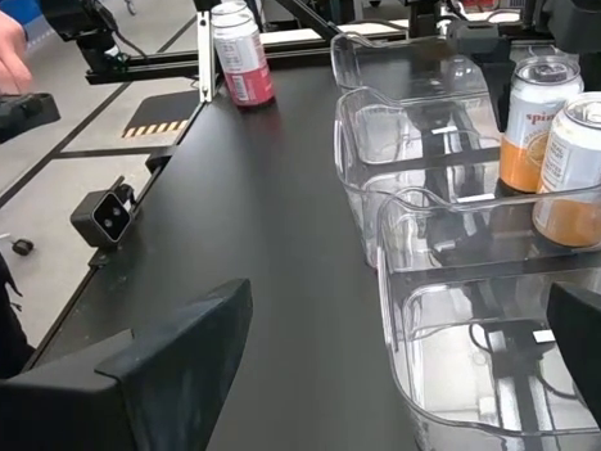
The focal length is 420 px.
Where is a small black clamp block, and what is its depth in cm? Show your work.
Location: (102, 217)
Opposite edges: (91, 193), (123, 233)
Size in pixels = √((123 − 91)² + (233 − 193)²) = 51 px
True size ≈ 5.2 cm
Depth = focal length × true size ÷ size in pixels = 420 × 5.2 ÷ 51 = 42.8 cm
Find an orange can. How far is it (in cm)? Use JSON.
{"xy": [547, 82], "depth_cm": 35.4}
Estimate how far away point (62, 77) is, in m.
3.182
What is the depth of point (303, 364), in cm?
32.5
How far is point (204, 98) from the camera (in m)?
0.692
